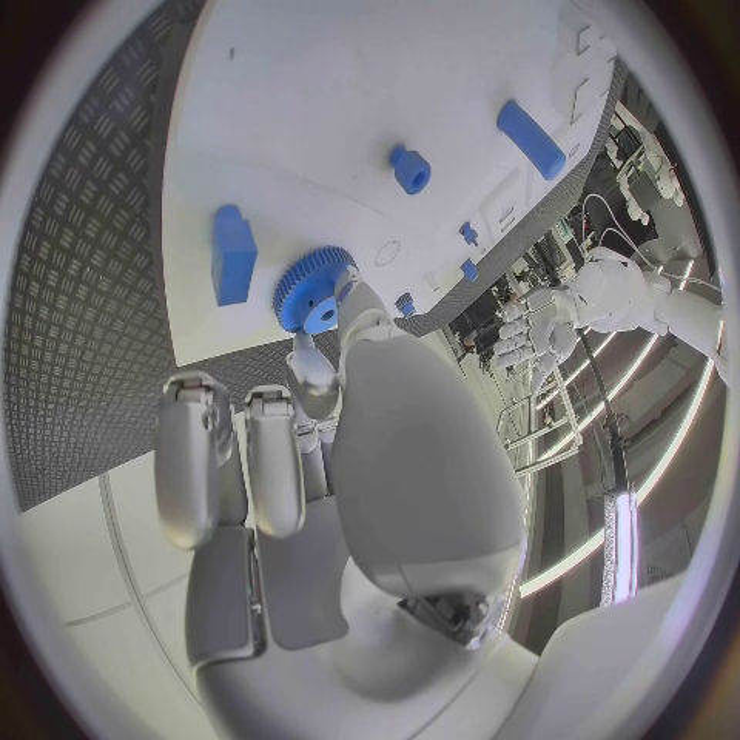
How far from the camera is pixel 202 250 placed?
68mm

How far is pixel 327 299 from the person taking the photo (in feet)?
0.403

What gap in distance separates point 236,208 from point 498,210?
0.240 meters

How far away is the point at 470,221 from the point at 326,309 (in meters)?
0.173

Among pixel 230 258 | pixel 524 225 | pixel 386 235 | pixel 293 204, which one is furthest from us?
pixel 524 225

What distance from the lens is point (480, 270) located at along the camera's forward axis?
37.1 cm

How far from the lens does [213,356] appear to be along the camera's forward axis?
137mm

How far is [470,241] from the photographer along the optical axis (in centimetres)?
18.3

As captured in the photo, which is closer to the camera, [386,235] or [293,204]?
[293,204]

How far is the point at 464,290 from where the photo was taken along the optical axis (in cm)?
42.7

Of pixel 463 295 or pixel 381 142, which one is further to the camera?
pixel 463 295

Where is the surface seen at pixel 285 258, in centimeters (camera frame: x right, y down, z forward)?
(-4.2, -4.9, 10.5)

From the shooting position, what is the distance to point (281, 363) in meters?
0.212

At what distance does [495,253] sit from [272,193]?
0.421 m

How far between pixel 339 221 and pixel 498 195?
0.540ft

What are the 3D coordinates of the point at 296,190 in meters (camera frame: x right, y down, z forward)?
(-0.028, -0.062, 0.075)

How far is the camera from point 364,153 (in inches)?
2.62

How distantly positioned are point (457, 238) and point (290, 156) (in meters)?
0.199

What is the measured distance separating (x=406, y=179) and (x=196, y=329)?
0.417 ft

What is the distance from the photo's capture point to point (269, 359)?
0.636ft

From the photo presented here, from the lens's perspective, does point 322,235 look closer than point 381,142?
No

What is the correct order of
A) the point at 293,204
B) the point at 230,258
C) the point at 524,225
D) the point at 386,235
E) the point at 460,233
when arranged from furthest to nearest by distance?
1. the point at 524,225
2. the point at 460,233
3. the point at 386,235
4. the point at 293,204
5. the point at 230,258

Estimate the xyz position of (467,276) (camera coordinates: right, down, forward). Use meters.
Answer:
(0.157, -0.111, 0.276)
